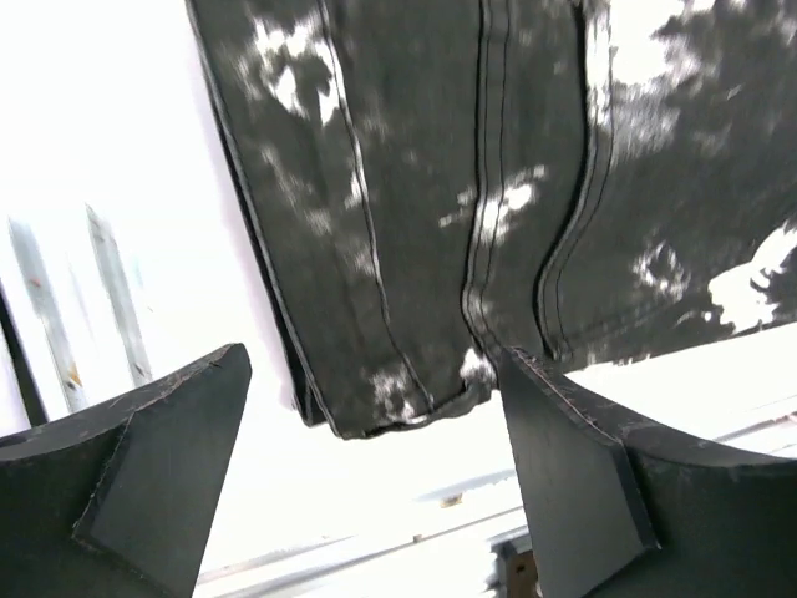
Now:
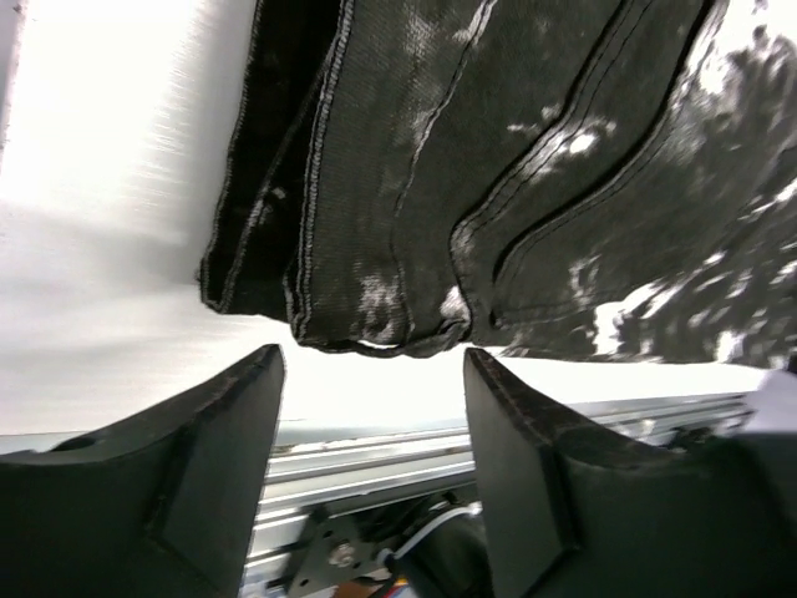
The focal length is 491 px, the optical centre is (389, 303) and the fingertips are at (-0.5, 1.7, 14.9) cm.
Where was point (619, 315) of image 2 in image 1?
[760, 275]
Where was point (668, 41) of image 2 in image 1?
[548, 85]
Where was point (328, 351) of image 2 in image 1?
[368, 437]
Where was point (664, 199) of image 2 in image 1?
[679, 177]
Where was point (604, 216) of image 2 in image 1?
[616, 222]
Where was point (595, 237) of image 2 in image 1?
[634, 235]
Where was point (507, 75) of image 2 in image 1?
[409, 198]
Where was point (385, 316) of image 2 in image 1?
[400, 400]
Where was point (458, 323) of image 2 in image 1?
[476, 380]
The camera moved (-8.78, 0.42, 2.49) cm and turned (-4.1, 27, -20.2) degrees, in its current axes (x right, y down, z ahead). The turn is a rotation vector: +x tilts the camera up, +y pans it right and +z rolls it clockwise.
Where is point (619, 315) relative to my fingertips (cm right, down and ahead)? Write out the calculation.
Same point in image 1: (760, 275)
Lens distortion: small
Without the rotation = (760, 275) rotated by (4.1, -27, 20.2) degrees = (475, 318)
Shift in x = 475 - 619 = -144 px
Pixels from centre = 475 - 389 = 86 px
Depth = (focal length * move right - pixels from centre * move ahead) / shift = (491 * (-8.78) - 86 * 2.49) / (-144) = (-4310.98 - 214.14) / (-144) = -4525.12 / (-144) = 31.4 cm
Right of the camera: about 14.9 cm
Down from the camera: about 0.8 cm
Offset = (right, down, depth) - fingertips = (14.9, 0.8, 31.4) - (-0.5, 1.7, 14.9) = (15.4, -0.9, 16.5) cm
Between the fingers? no
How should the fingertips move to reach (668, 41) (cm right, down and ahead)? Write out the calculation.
Same point in image 1: (548, 85)
Lens distortion: small
Without the rotation = (548, 85) rotated by (4.1, -27, 20.2) degrees = (385, 86)
Shift in x = 385 - 668 = -283 px
Pixels from centre = 385 - 389 = -4 px
Depth = (focal length * move right - pixels from centre * move ahead) / shift = (491 * (-8.78) - (-4) * 2.49) / (-283) = (-4310.98 - (-9.96)) / (-283) = -4301.02 / (-283) = 15.2 cm
Right of the camera: about 8.8 cm
Down from the camera: about -8.2 cm
Offset = (right, down, depth) - fingertips = (8.8, -8.2, 15.2) - (-0.5, 1.7, 14.9) = (9.3, -9.9, 0.3) cm
Between the fingers? no
